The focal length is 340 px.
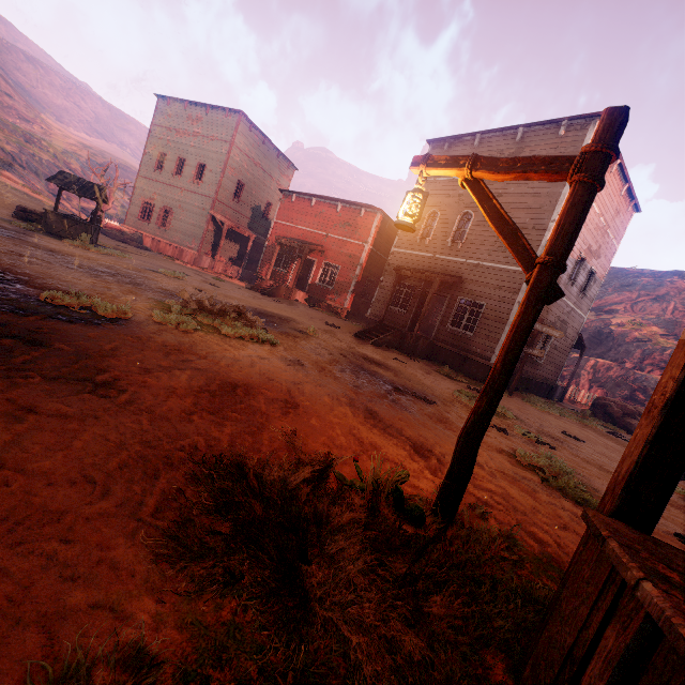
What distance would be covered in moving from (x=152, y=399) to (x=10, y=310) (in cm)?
253

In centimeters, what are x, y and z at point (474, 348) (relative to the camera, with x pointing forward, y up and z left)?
(1488, -26, -574)

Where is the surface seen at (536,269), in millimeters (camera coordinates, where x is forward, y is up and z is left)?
(2594, 555, -1471)

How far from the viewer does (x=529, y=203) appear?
14.3 m

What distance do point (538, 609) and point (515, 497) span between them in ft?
6.64

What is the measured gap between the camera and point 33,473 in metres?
1.90

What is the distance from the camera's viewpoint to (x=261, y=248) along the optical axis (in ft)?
103

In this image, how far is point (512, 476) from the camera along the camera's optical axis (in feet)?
15.4

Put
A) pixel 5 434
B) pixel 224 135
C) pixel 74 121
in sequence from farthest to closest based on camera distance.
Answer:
1. pixel 74 121
2. pixel 224 135
3. pixel 5 434

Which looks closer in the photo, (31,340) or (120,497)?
(120,497)

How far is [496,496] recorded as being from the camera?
384 centimetres

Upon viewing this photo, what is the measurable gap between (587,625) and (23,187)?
34.9 meters

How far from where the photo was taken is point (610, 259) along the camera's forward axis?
18.4m

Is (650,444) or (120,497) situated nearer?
(650,444)

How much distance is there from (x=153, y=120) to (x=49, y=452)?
32.8 metres

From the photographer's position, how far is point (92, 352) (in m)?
3.75

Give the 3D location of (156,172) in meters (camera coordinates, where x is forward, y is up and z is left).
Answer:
(26.33, 13.04, 14.27)

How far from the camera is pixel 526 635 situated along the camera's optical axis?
76.8 inches

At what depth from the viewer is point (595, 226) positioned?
15.9 meters

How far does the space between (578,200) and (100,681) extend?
3582mm

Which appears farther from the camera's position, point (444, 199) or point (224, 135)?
point (224, 135)

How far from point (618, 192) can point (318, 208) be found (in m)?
16.1

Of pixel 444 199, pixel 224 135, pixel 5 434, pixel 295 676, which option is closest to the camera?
pixel 295 676
